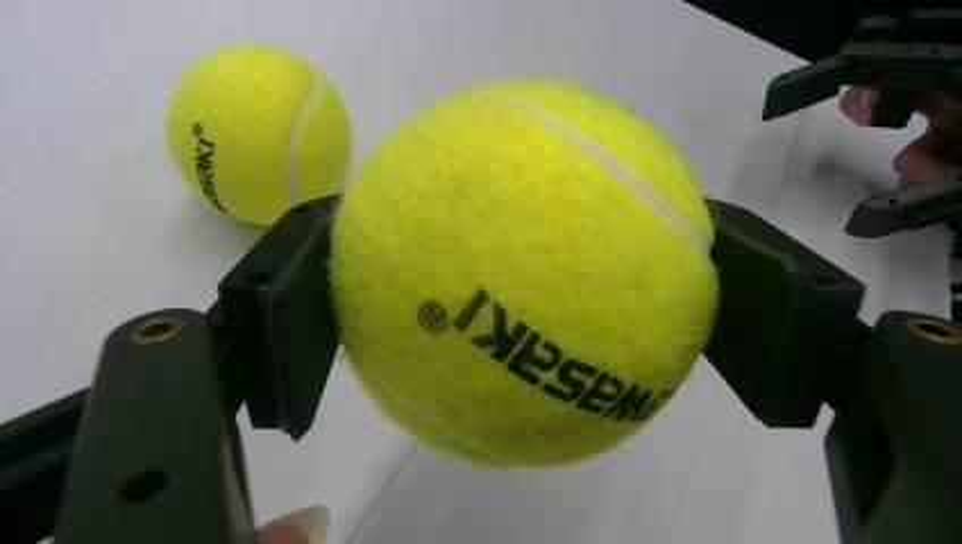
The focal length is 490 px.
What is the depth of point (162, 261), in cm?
18.9
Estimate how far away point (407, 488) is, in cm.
16.4
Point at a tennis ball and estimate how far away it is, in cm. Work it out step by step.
Position in the image: (259, 125)
Opposite edges: (179, 169), (335, 91)
Size in the image = √((335 − 179)² + (169 − 91)²) = 174 px
True size ≈ 6.2 cm
Distance from the camera = focal length × true size ÷ size in the image = 490 × 6.2 ÷ 174 = 17.5 cm
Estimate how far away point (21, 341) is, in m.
0.163
